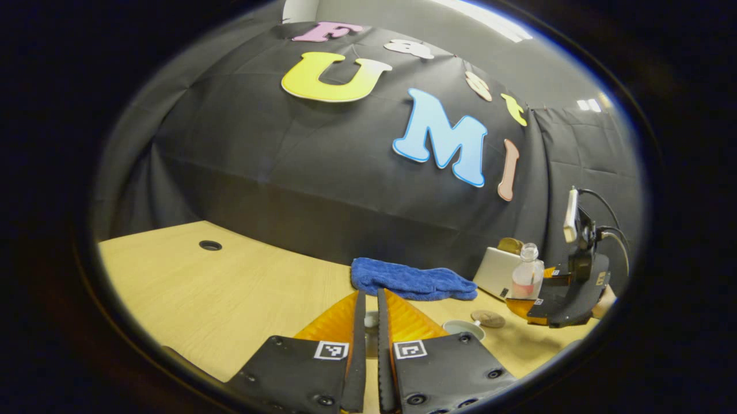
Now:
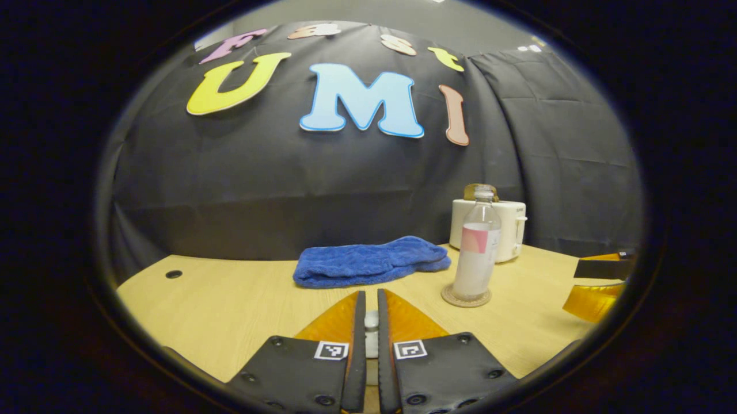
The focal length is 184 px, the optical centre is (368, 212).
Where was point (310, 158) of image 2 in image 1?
[392, 179]
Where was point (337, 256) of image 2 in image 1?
[389, 271]
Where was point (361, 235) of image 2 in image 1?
[408, 257]
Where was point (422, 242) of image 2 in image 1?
[456, 276]
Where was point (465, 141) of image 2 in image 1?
[509, 197]
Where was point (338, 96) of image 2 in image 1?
[428, 129]
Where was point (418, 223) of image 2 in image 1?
[452, 259]
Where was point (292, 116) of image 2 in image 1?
[384, 133]
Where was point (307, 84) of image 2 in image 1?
[402, 106]
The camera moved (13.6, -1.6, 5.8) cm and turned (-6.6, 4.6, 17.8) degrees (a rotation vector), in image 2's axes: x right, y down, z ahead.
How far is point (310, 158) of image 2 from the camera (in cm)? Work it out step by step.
Match in image 1: (392, 179)
Lens distortion: too large to triangulate
Depth by eye ≈ 45.1 cm
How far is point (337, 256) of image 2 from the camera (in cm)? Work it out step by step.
Match in image 1: (389, 271)
Lens distortion: too large to triangulate
Depth by eye ≈ 43.9 cm
